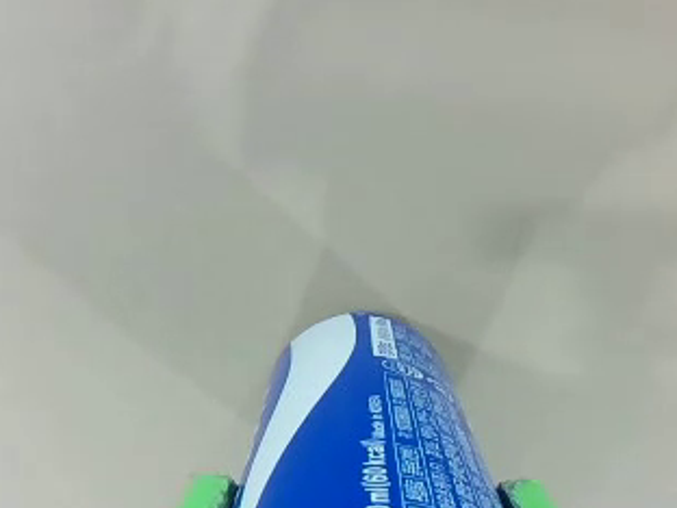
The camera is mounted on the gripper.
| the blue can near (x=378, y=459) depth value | 119 millimeters |
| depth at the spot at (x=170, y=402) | 213 millimeters |
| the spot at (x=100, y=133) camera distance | 199 millimeters |
